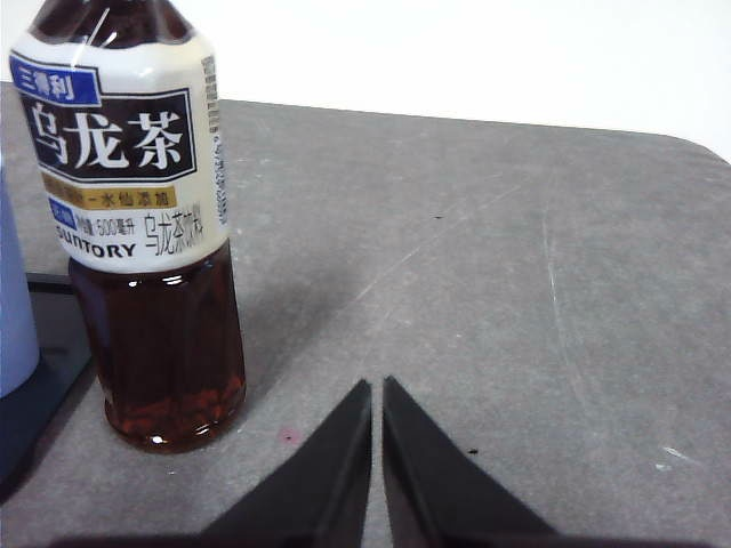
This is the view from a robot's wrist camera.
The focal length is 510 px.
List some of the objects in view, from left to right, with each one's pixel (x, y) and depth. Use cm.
1. light blue cup: [18, 344], 24.6 cm
2. black tray: [25, 412], 24.1 cm
3. oolong tea bottle: [119, 102], 15.2 cm

